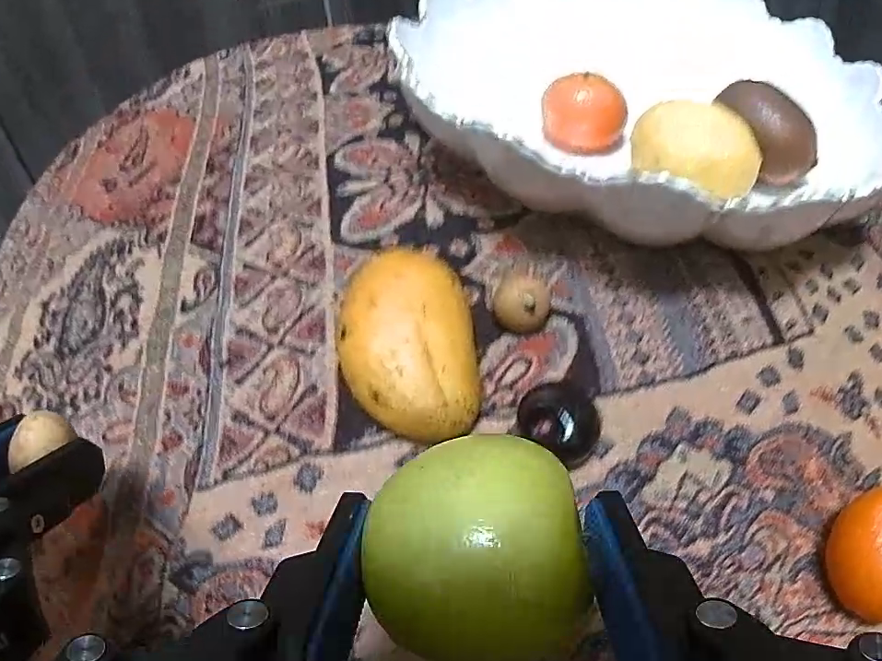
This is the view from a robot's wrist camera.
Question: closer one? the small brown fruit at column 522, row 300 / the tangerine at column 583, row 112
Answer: The small brown fruit is nearer the lens.

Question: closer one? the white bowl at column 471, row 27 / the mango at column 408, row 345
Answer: The mango is nearer the lens.

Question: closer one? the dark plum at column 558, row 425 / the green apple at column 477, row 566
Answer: The green apple is nearer the lens.

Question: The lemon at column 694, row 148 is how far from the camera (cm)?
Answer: 22.1 centimeters.

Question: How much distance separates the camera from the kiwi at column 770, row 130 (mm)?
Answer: 238 millimeters from the camera.

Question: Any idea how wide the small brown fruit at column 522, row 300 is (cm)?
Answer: Somewhere near 2.4 centimeters.

